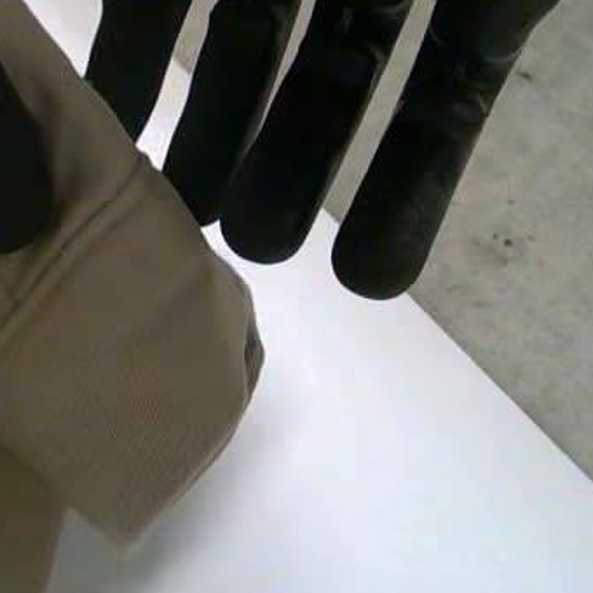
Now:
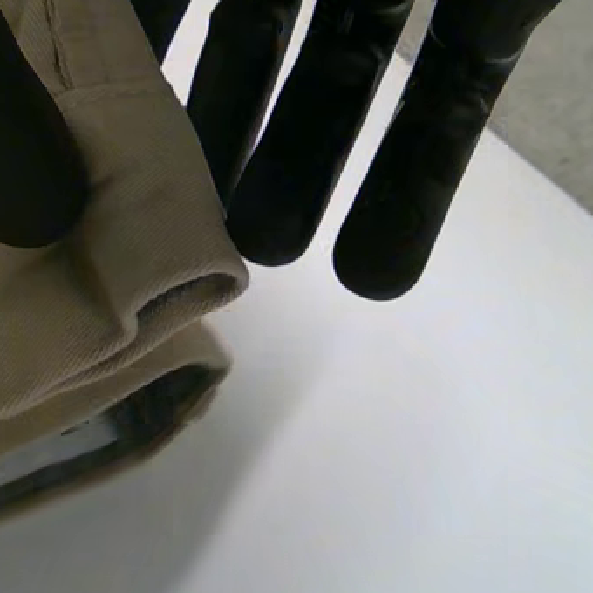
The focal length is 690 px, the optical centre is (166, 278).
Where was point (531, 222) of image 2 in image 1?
out of view
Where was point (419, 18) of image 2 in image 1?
[479, 303]
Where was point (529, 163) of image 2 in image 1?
out of view
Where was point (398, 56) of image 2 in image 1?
[451, 341]
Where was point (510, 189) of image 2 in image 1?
out of view
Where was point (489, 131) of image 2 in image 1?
[557, 449]
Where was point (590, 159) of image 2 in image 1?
out of view
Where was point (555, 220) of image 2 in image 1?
out of view
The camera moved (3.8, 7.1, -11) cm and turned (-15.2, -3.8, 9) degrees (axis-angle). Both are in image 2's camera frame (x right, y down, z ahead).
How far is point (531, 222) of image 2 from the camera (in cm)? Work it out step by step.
In image 1: out of view, so can't triangulate
Depth by eye ≈ 50.7 cm
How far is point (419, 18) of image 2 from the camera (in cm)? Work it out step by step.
In image 1: (479, 303)
Lens distortion: small
Corrected for the turn = (479, 303) rotated by (15.2, 3.8, -9) degrees = (534, 58)
Parallax in x = 534 - 419 = 115 px
Pixels from centre = 534 - 166 = 368 px
Depth = (focal length × move right - pixels from centre × move ahead) / parallax = (690 × 3.8 - 368 × (-11)) / 115 = (2622 - (-4048)) / 115 = 6670 / 115 = 58.0 cm
